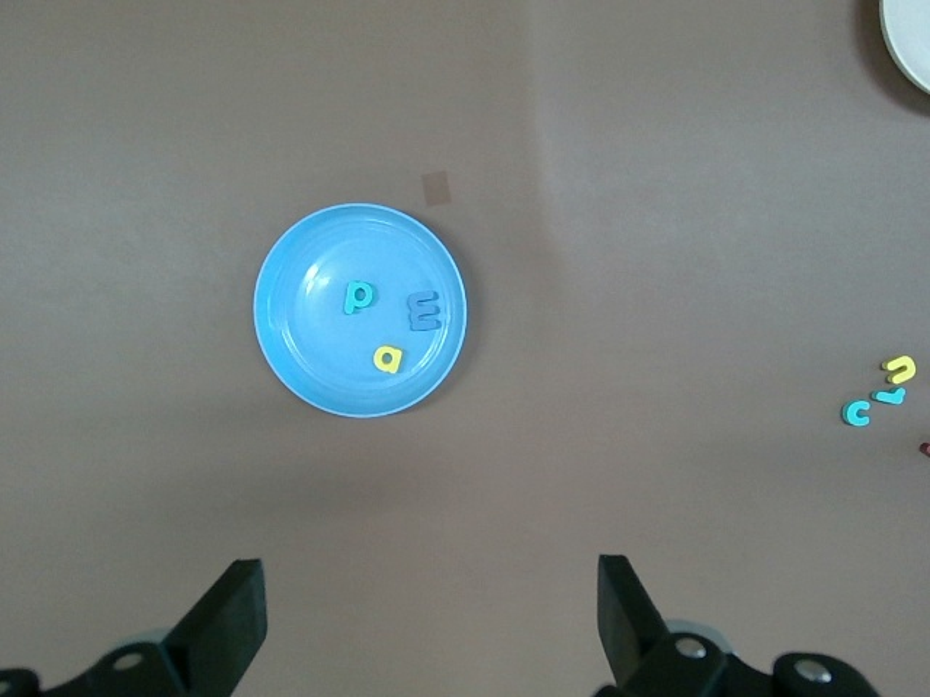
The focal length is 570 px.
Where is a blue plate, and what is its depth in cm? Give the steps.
Position in the image: (291, 363)
Edge pixels: (253, 310), (468, 310)
Span in the image = 468 − 253 = 215 px
True span ≈ 20.0 cm
Depth = focal length × true span / span in the image = 570 × 20.0 / 215 = 53.0 cm
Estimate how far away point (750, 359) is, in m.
0.54
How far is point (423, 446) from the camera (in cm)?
55.9
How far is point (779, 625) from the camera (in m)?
0.57
